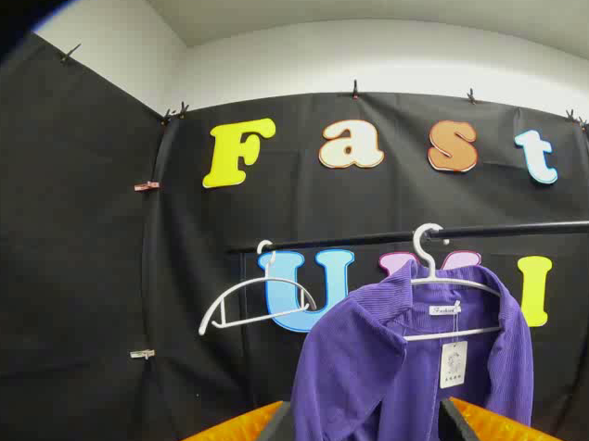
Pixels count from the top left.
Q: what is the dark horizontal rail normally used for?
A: it's used for hanging up clothes.
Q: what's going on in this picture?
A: a purple garment hangs from a white hanger on a dark rail next to another white hanger, in front of a black backdrop with colorful letters on it.
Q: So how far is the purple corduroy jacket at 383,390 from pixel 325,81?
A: Roughly 1301 mm
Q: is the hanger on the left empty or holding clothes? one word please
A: empty
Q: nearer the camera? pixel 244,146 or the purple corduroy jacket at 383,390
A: The purple corduroy jacket at 383,390
